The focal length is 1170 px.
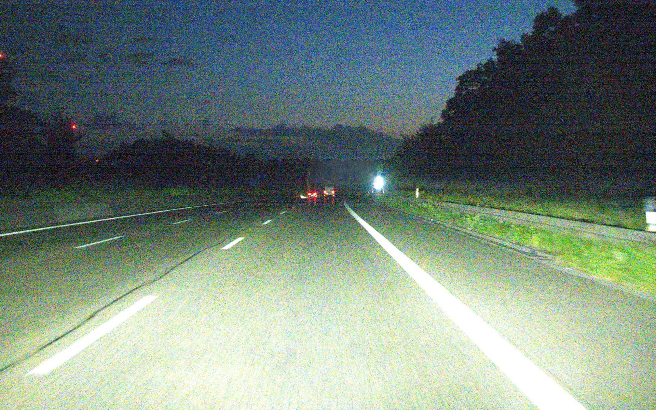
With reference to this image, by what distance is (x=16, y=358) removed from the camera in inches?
409

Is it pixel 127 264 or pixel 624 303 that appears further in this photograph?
pixel 127 264

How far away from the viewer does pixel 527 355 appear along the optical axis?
10.6 m

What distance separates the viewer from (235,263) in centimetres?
2249

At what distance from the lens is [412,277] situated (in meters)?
19.1

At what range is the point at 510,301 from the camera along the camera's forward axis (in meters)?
15.4

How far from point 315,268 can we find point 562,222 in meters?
7.16

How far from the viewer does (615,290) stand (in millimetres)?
17007

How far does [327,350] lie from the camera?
10.9 meters

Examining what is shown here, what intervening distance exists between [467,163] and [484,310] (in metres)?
55.0

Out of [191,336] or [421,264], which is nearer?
[191,336]

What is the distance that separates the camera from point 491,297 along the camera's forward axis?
52.5 feet

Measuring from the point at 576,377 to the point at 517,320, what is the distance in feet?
12.7

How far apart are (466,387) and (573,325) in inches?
169

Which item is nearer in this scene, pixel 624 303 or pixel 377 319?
pixel 377 319

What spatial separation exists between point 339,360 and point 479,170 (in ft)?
178

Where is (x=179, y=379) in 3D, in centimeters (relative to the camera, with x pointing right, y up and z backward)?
(-116, -141, -931)

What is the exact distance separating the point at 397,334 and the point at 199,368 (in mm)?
2854

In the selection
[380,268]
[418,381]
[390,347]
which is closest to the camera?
[418,381]

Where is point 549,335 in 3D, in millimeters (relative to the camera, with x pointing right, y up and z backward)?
(2309, -1373, -12060)

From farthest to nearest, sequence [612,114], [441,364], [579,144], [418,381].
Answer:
[579,144]
[612,114]
[441,364]
[418,381]

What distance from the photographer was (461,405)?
27.1 feet

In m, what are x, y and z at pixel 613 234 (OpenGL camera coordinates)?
(5.26, -0.61, -21.43)
